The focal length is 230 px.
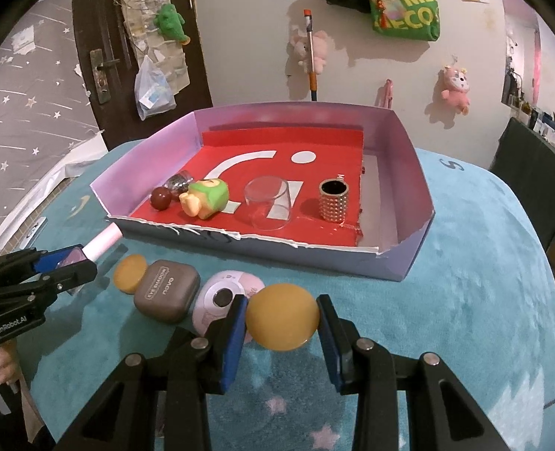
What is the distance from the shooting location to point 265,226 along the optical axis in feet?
0.646

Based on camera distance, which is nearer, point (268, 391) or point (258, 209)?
point (268, 391)

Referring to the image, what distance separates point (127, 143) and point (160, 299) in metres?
0.617

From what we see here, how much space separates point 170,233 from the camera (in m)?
0.179

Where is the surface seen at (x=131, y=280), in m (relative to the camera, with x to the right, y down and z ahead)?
(-0.122, 0.043, 0.158)

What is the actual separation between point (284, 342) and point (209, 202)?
0.462 feet

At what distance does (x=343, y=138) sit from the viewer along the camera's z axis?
286 mm

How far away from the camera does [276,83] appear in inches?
43.94

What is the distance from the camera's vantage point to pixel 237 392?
0.107m

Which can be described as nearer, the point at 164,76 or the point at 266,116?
the point at 266,116

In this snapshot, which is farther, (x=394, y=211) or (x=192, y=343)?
(x=394, y=211)

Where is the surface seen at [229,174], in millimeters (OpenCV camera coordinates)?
(-62, -66, 285)

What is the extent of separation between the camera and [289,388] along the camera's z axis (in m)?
0.106

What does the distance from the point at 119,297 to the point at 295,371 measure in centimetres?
16.4

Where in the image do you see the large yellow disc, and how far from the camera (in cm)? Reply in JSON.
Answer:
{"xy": [281, 317], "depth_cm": 10.5}

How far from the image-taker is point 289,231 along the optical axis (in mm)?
195

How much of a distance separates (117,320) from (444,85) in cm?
141.1

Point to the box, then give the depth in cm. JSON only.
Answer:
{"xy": [411, 193], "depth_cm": 15.2}

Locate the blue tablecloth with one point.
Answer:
(485, 301)

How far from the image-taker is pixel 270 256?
0.168m
